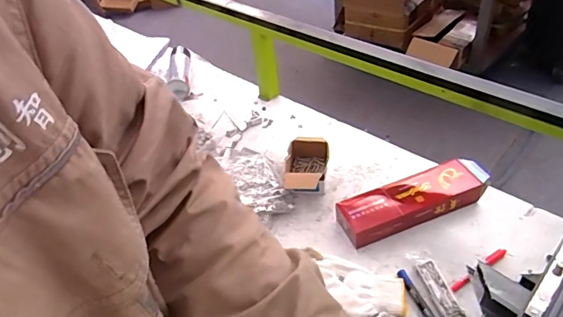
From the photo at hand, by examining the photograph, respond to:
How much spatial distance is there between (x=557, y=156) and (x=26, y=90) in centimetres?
191.7

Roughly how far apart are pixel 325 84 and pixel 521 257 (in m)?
1.70

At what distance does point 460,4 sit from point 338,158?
1738mm

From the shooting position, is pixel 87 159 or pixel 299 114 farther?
pixel 299 114

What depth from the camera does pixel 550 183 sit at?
1.71m

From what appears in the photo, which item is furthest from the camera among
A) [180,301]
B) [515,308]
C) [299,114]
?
[299,114]

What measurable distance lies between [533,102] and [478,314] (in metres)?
0.36

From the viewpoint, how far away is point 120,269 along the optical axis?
229mm

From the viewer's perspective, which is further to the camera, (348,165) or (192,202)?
(348,165)

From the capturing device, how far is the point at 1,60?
19.2 cm

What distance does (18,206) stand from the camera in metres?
0.20

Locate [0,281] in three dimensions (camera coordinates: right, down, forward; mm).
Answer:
(-112, 50, 189)

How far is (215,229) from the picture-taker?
0.34 meters

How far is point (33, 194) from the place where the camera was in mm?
206

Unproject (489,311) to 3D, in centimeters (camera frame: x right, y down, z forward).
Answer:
(29.9, 21.9, 63.2)

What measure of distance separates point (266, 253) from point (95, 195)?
0.16 m

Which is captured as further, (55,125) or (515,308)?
(515,308)

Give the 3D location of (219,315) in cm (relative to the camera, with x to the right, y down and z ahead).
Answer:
(-4.4, 11.3, 32.9)

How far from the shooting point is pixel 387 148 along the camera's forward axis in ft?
3.48

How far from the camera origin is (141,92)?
0.29m

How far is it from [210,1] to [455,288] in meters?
0.94

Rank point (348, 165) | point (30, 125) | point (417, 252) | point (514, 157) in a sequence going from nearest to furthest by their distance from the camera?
point (30, 125) → point (417, 252) → point (348, 165) → point (514, 157)

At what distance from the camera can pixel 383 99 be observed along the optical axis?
7.344 feet
